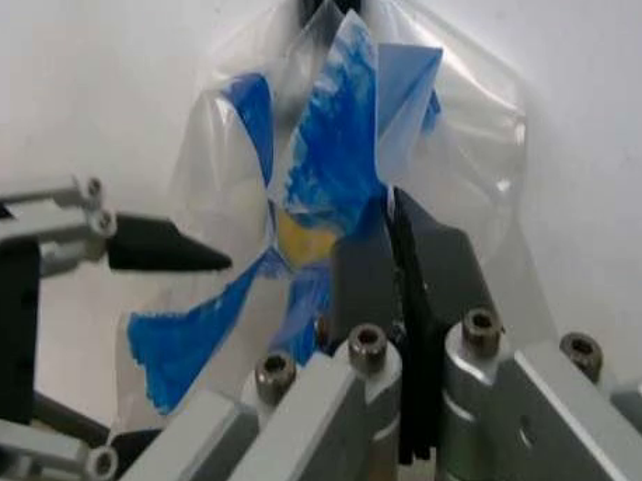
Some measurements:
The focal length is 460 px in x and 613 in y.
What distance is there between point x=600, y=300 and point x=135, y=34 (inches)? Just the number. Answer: 19.0
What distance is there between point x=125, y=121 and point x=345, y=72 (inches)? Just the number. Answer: 17.5
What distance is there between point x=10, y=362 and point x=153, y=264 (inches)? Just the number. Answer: 2.9
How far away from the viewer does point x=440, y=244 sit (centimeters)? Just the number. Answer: 10.8
